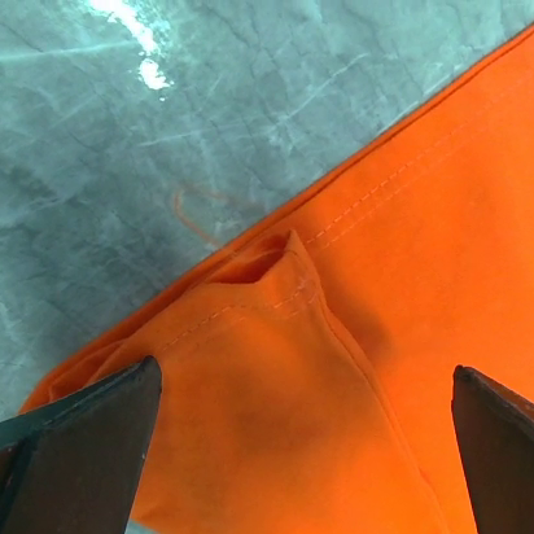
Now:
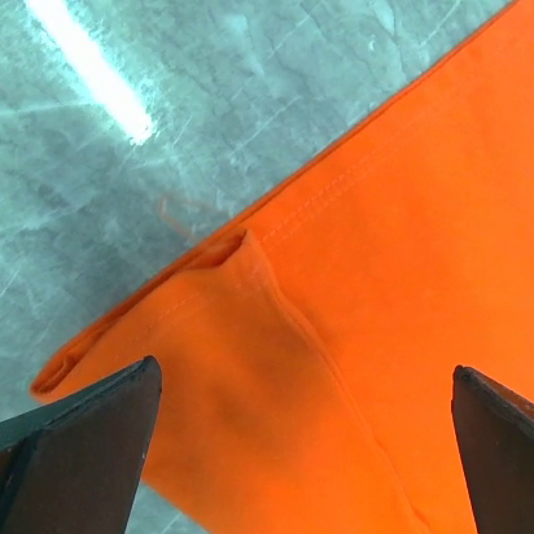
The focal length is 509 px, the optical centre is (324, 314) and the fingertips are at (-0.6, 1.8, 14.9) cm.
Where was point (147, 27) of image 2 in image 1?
out of view
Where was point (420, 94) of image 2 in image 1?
[520, 56]
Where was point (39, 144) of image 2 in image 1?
[10, 109]
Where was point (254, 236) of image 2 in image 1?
[299, 240]
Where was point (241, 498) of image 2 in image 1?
out of view
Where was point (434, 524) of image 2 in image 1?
out of view
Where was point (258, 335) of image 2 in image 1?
[296, 357]
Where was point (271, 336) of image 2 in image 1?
[311, 358]
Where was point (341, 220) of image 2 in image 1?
[405, 219]
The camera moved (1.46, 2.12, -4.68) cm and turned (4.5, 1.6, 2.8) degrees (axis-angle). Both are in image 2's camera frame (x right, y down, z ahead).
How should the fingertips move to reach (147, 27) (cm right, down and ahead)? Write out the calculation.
In image 1: out of view, so can't triangulate
Depth by eye: about 17.3 cm
Right of the camera: about -6.1 cm
Down from the camera: about -9.9 cm
From the fingertips = (right, down, depth) - fingertips = (-6.1, -9.9, 17.3) - (-0.6, 1.8, 14.9) = (-5.5, -11.7, 2.4) cm
Is that point where the fingertips would close? no
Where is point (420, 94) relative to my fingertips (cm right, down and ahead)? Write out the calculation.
In image 1: (520, 56)
Lens distortion: small
With the camera's turn undone = (520, 56) rotated by (-4.5, -1.6, -2.8) degrees = (486, 98)
Disparity in x = 486 - 420 = 66 px
Pixels from centre = 486 - 324 = 162 px
Depth = (focal length * move right - pixels from centre * move ahead) / disparity = (509 * 1.46 - 162 * (-4.68)) / 66 = (743.14 - (-758.16)) / 66 = 1501.3 / 66 = 22.7 cm
Right of the camera = (x - centre x) * depth / focal length = (420 - 324) * 22.7 / 509 = 4.3 cm
Down from the camera = (y - centre y) * depth / focal length = (94 - 314) * 22.7 / 509 = -9.8 cm
From the fingertips = (right, down, depth) - fingertips = (4.3, -9.8, 22.7) - (-0.6, 1.8, 14.9) = (4.9, -11.6, 7.8) cm
Is that point where the fingertips would close? no
